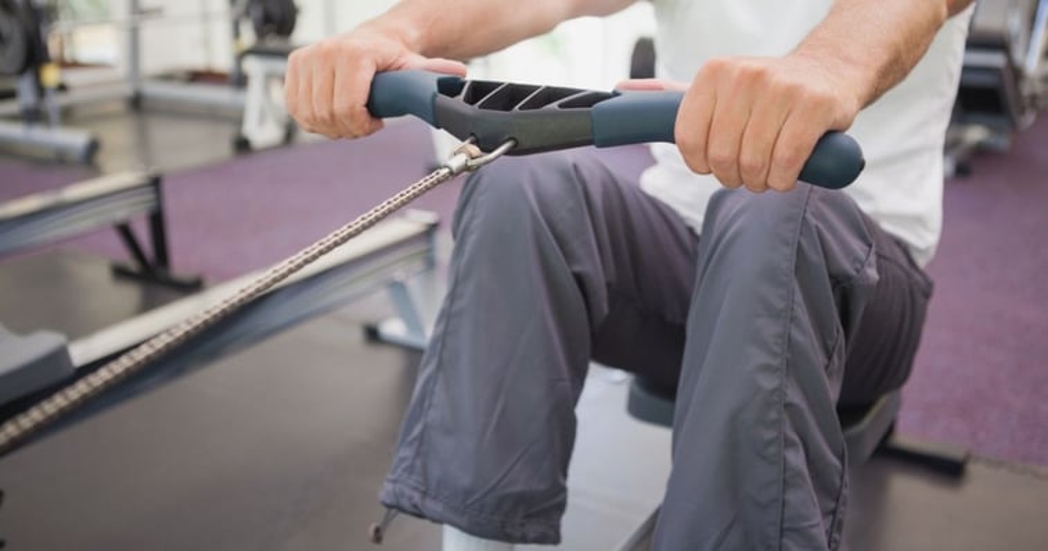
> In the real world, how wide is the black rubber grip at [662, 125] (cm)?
3.6
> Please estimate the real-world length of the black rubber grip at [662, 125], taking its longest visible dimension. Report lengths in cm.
19.8
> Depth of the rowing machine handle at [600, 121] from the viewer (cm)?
109.0
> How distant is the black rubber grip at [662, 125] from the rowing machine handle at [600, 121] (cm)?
4.5
